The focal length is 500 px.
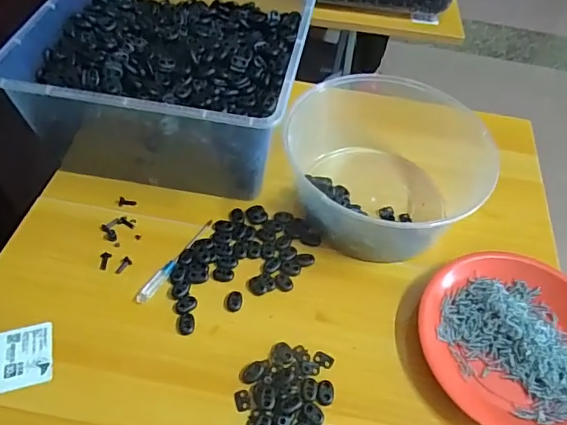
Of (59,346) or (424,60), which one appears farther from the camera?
(424,60)

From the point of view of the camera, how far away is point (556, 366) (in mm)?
462

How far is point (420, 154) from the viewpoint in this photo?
61.5 cm

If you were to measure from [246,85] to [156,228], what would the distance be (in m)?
0.190

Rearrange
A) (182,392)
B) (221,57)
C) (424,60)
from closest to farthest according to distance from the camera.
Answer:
(182,392)
(221,57)
(424,60)

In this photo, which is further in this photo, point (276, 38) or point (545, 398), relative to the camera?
point (276, 38)

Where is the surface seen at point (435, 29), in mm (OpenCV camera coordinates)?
(275, -331, 888)

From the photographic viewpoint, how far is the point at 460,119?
1.851 feet

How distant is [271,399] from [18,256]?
0.302m

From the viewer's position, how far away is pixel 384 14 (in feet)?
2.930

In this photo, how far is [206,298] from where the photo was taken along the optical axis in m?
0.501

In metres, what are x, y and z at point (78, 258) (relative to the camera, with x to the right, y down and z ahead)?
(-0.214, 0.048, 0.525)

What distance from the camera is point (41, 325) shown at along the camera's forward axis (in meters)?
0.479

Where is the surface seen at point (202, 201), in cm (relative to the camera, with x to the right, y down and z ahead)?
(-9.6, -1.3, 59.2)

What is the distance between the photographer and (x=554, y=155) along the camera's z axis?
5.167ft

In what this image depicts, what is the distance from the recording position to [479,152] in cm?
55.6

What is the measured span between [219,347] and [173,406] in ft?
0.212

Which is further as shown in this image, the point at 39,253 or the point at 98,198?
the point at 98,198

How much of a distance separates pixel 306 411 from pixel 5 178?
520 mm

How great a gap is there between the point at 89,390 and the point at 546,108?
6.144 feet

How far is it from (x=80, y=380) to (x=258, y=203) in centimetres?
26.3

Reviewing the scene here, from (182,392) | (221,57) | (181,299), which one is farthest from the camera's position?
(221,57)

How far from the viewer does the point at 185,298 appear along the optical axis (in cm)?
49.9
